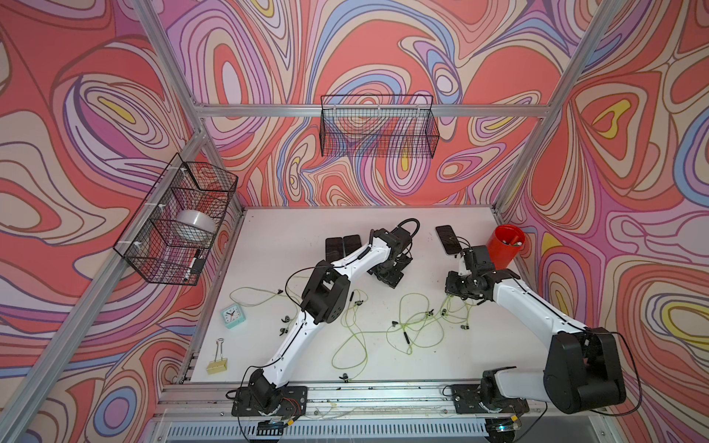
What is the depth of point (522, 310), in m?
0.543
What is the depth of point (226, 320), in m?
0.881
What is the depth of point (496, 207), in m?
1.251
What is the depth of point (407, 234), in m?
0.854
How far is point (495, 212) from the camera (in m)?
1.255
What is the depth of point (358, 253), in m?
0.686
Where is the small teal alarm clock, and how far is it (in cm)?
(234, 314), 89.3 cm
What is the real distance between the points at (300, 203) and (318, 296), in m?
0.692
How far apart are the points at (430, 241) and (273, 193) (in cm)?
71.4
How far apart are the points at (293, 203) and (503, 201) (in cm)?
95.5
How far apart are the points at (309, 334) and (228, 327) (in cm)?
39.8
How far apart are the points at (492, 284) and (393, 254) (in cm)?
26.3
